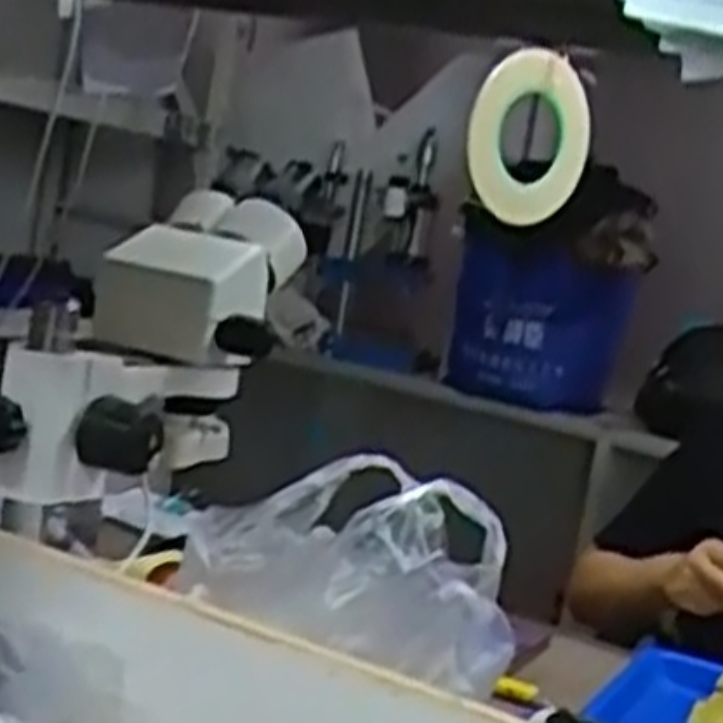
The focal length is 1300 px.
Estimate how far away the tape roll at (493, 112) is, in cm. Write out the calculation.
Edges: (529, 46), (528, 227)
Actual size ≈ 14.9 cm
Size in pixels = sqrt((529 - 528)^2 + (227 - 46)^2) = 181 px
Depth = focal length * actual size / size in pixels = 1300 * 14.9 / 181 = 107.0 cm
